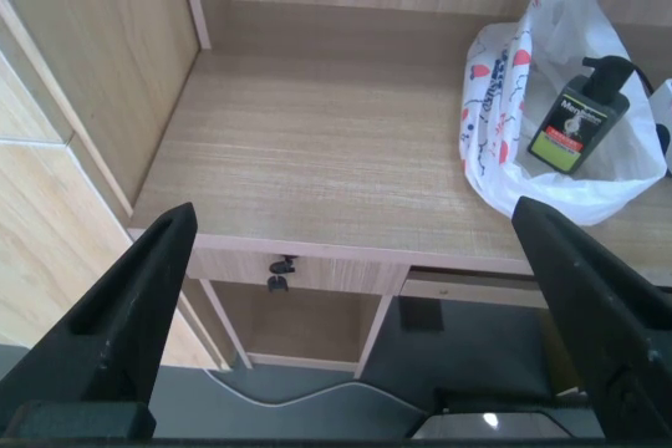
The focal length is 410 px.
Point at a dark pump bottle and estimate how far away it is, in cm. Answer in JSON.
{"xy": [590, 106], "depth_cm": 41.2}
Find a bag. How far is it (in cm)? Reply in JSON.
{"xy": [527, 55], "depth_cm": 45.3}
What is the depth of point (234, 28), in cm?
62.3
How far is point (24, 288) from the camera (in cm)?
61.2
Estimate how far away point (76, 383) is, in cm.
7.1
